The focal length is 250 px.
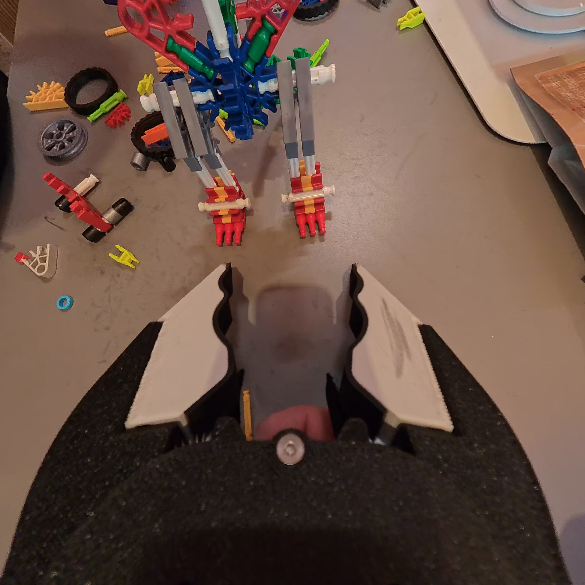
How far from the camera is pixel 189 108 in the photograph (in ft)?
0.358

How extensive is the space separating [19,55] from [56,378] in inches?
12.44

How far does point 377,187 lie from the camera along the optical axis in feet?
0.540

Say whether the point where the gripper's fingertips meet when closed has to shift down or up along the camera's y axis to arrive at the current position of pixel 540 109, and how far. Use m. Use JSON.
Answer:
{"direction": "up", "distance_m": 0.100}

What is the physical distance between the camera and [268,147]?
18.2cm

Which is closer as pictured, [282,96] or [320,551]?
[320,551]

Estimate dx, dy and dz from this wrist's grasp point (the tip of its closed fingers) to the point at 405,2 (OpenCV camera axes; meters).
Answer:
(0.091, -0.221, 0.047)

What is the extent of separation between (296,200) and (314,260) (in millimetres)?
38

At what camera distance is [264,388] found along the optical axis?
143mm

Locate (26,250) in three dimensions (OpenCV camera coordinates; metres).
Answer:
(-0.199, -0.031, 0.184)

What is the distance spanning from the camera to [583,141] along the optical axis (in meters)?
0.134

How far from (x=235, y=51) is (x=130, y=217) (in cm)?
13.6

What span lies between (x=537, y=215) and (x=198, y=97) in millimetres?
197

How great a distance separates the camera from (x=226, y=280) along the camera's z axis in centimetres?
12.3

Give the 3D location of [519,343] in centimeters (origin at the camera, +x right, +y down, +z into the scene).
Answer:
(12.3, 2.8, 13.3)

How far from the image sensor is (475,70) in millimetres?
172

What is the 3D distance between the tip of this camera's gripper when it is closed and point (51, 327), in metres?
0.169

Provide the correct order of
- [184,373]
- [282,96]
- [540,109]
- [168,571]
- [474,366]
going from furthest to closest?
[540,109], [474,366], [282,96], [184,373], [168,571]

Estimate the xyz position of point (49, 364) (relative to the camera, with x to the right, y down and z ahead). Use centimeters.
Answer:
(-15.9, 4.7, 16.1)

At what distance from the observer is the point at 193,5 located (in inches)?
8.93

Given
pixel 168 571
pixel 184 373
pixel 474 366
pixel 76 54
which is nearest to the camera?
pixel 168 571

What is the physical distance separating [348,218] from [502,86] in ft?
0.458

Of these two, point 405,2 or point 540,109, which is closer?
point 540,109

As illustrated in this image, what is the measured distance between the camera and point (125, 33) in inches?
8.99

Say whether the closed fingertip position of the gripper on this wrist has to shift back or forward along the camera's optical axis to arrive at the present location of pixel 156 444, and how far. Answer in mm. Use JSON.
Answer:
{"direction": "back", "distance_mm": 97}

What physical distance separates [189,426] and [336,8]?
315mm
